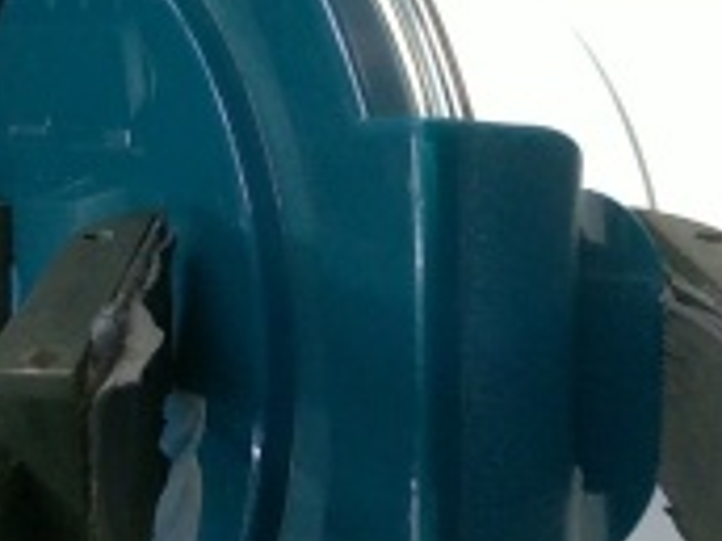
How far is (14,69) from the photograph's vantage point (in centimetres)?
17.3

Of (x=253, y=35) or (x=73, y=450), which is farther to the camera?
(x=253, y=35)

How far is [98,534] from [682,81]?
403mm

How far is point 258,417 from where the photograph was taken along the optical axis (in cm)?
8.7

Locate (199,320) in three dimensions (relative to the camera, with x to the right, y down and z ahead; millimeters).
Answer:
(-18, 5, 98)

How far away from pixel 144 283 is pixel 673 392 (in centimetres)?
5.0

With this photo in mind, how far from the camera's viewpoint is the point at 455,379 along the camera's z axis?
0.072m

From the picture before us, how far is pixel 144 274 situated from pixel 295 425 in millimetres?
21

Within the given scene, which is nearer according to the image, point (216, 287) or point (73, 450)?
point (73, 450)

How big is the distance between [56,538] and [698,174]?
389 mm

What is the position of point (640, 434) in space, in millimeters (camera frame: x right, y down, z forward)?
(26, 15, 86)

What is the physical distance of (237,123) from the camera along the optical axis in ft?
0.295

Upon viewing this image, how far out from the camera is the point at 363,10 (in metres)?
0.080

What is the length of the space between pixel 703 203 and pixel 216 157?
35.4 cm

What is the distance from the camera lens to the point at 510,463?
0.074 m

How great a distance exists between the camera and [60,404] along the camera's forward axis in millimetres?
67

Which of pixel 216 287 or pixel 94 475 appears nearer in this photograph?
pixel 94 475

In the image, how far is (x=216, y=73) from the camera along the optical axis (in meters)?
0.093

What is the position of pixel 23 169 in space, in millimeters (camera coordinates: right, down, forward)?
(-66, -20, 173)

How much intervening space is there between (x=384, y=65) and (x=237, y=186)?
0.066ft

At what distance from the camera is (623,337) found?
85 mm
